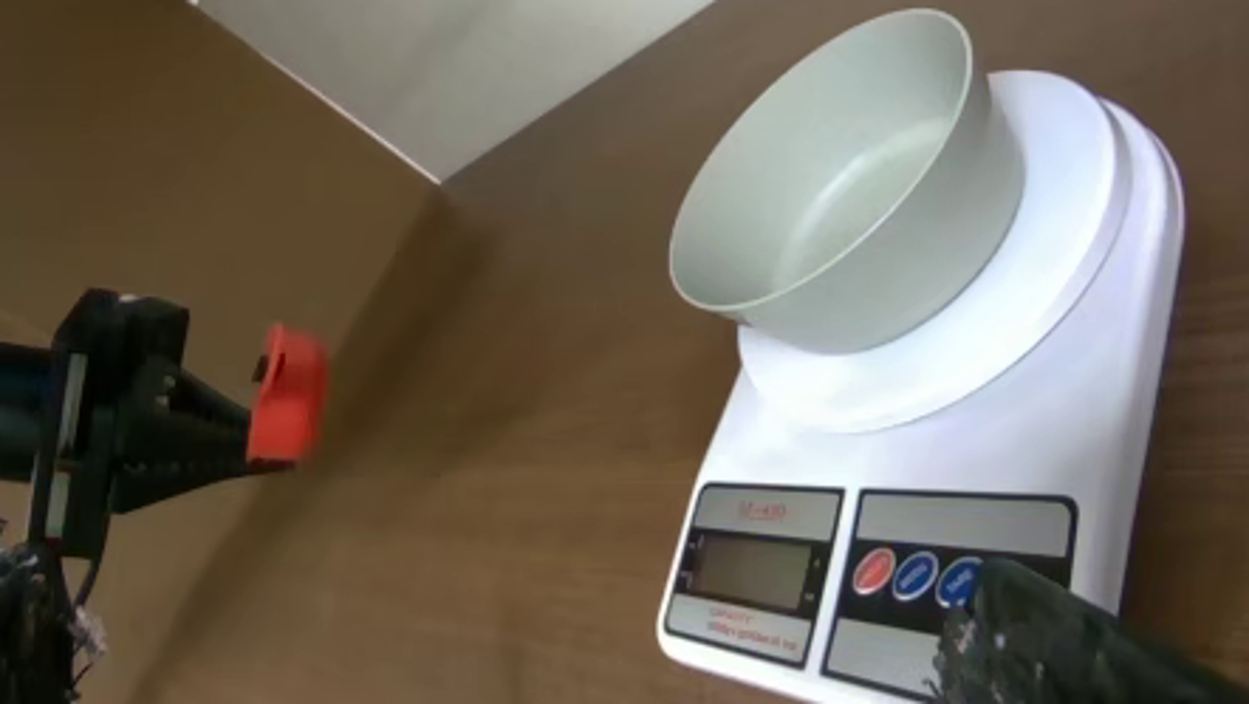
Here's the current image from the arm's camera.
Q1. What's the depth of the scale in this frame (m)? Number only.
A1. 0.266

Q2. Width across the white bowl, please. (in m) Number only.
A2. 0.097

